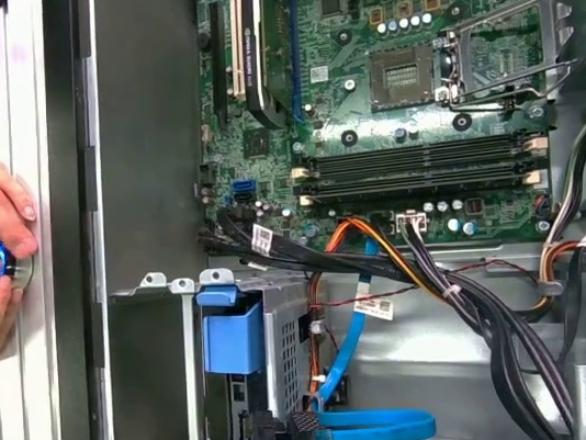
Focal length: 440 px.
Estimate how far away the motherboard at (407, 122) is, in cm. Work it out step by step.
True span ≈ 24.8 cm
Edge pixels: (202, 122), (551, 122)
Span in the image = 551 − 202 = 349 px
Depth = focal length × true span ÷ span in the image = 440 × 24.8 ÷ 349 = 31.3 cm
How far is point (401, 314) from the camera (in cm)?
32.3
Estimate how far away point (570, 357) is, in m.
0.215
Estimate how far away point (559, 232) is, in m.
0.262
